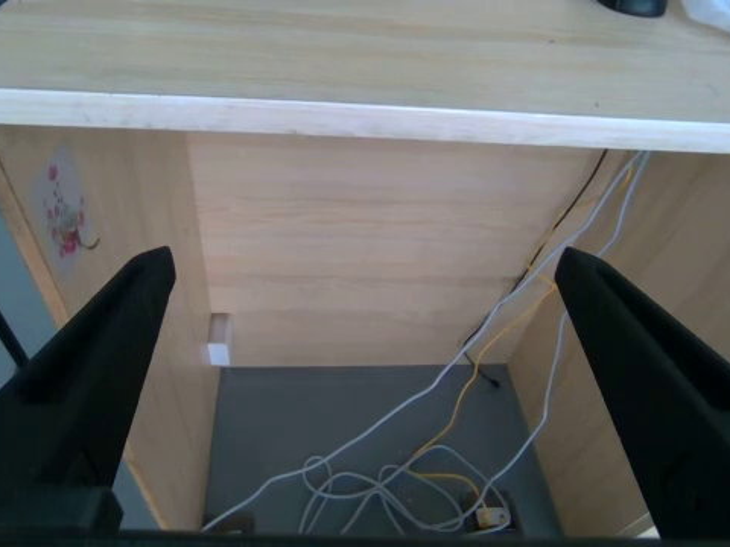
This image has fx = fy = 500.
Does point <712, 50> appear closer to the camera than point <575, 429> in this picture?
Yes.
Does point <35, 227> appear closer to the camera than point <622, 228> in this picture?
Yes.
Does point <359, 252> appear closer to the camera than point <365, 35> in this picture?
No.
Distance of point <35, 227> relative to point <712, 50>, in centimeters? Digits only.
47.0
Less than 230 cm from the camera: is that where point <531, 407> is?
Yes.
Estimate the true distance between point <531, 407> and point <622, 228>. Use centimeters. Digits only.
49.3
